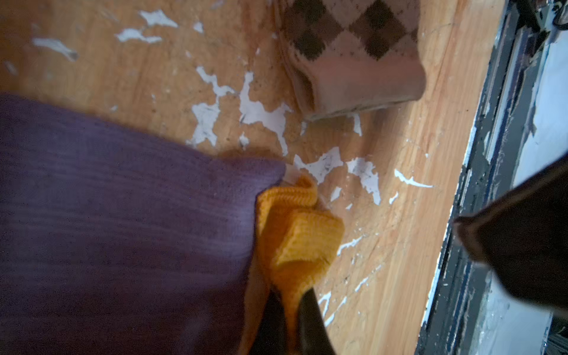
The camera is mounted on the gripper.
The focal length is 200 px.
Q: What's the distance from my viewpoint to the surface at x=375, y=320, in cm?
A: 14.3cm
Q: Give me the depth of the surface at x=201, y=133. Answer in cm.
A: 8.0cm
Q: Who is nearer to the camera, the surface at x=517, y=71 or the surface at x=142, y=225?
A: the surface at x=142, y=225
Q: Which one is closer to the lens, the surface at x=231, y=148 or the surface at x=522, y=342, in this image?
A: the surface at x=231, y=148
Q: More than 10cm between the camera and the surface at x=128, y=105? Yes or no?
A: no
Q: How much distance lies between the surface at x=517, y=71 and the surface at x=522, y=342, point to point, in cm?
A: 40.7cm
